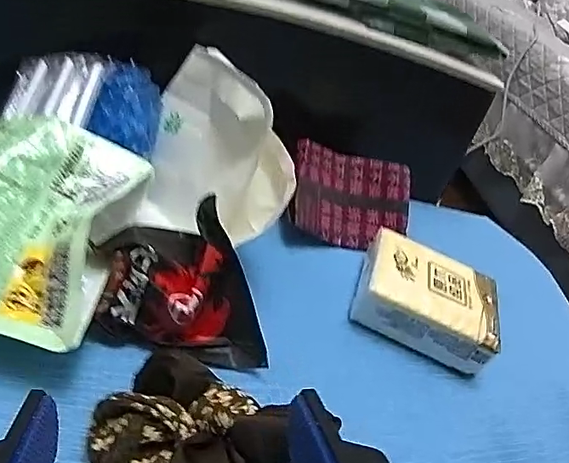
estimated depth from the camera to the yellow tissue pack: 234 mm
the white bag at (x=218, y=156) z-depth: 238 mm
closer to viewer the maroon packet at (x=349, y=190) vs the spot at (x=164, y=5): the spot at (x=164, y=5)
